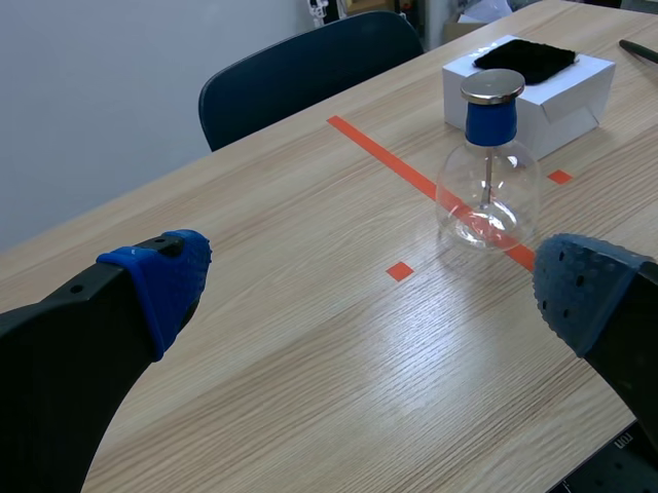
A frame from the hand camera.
The depth of the point at (405, 159) is 52 centimetres.
From the viewpoint of this photo, the point at (242, 46) is 164 centimetres away.
The camera is separated from the point at (205, 381) by 36 centimetres.
Between the point at (242, 46) and the point at (455, 332), the distance is 165 centimetres.
In the real scene, the point at (189, 147) and the point at (490, 34) are separated by 132 centimetres, point to point.
From the viewpoint of this photo, the point at (189, 147) is 171 centimetres away.
Looking through the camera, the point at (455, 332) is about 34 centimetres away.
